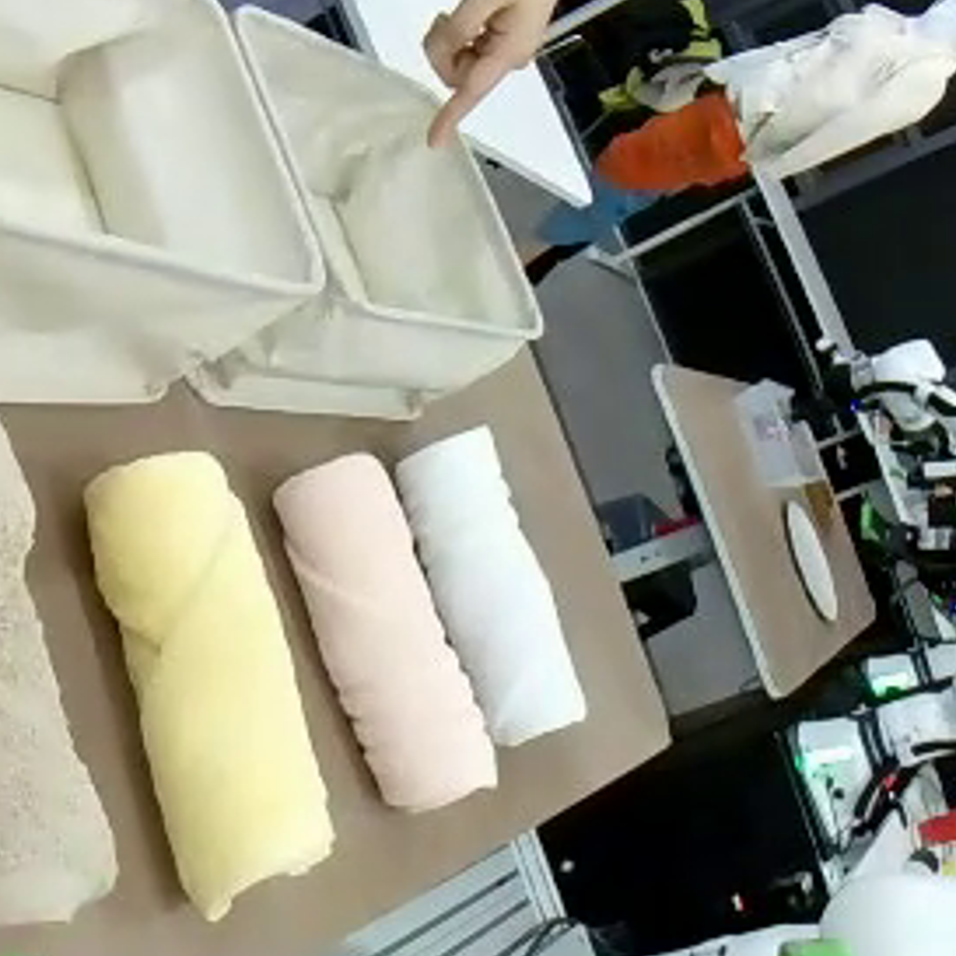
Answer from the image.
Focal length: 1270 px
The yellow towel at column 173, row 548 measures 2.9 in across.
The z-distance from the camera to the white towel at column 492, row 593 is 34.2 in.
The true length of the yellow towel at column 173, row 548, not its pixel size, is 8.0 in.
